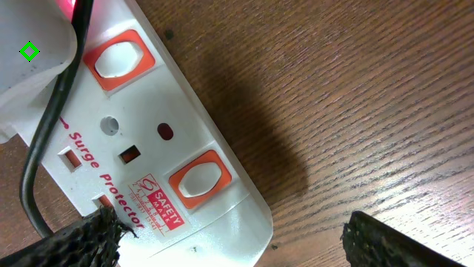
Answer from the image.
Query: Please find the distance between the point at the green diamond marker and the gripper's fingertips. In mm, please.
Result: 87mm
